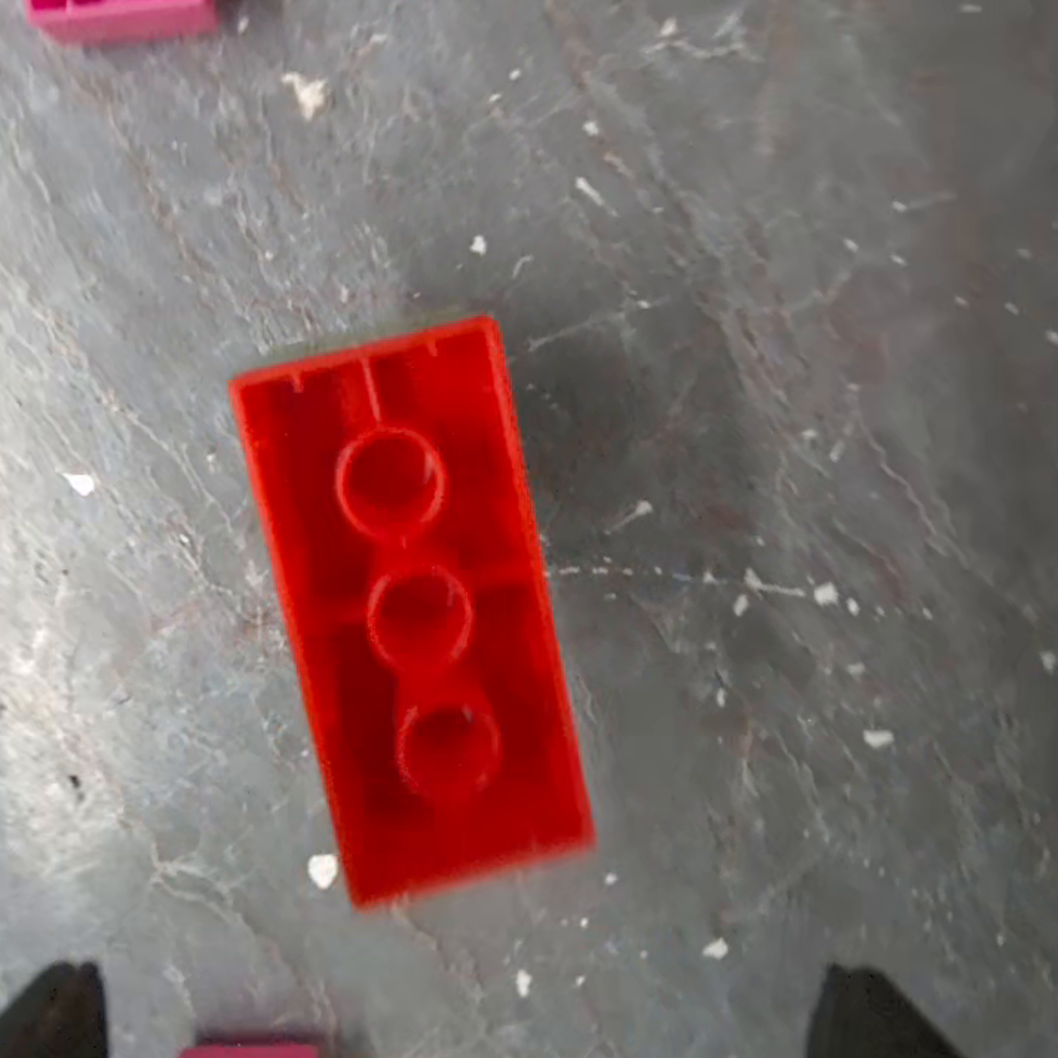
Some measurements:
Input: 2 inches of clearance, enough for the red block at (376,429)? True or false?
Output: True
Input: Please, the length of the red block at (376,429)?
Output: 2.5 inches
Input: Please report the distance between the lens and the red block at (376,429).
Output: 4.6 inches
